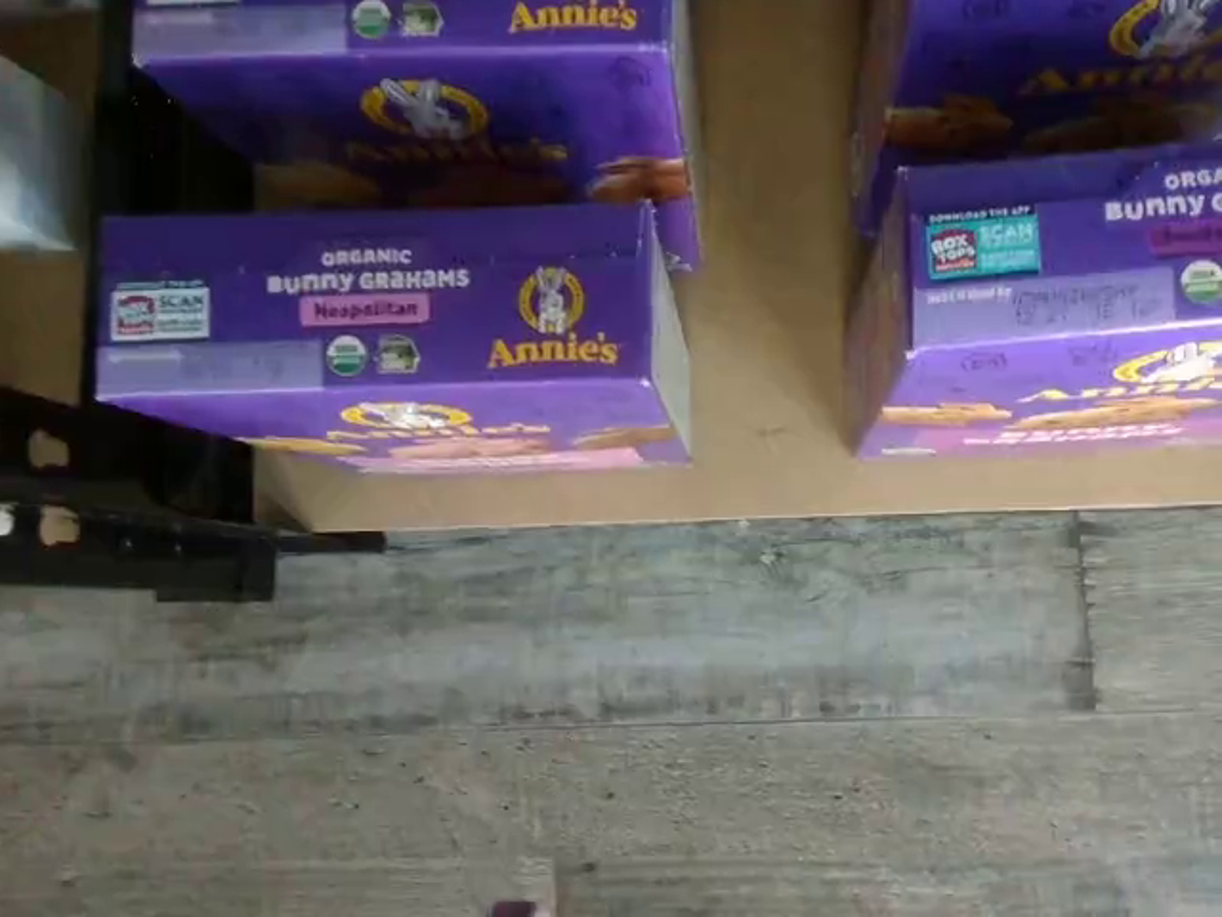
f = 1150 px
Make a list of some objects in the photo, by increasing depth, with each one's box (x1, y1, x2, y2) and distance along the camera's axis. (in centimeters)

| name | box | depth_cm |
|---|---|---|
| purple cracker box | [848, 145, 1222, 457] | 26.0 |
| purple cracker box | [97, 204, 689, 474] | 27.3 |
| purple cracker box | [134, 0, 701, 269] | 31.1 |
| purple cracker box | [853, 0, 1222, 235] | 32.5 |
| black plastic shelf rack | [0, 0, 384, 602] | 39.0 |
| brown cardboard sheet | [0, 0, 1222, 531] | 47.2 |

